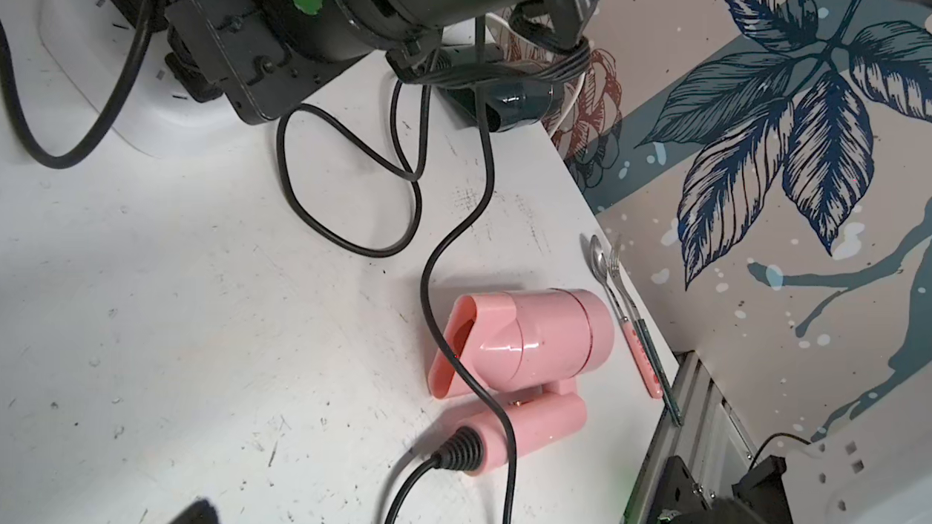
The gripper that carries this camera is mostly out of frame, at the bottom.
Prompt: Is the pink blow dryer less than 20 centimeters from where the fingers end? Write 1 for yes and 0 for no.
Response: 0

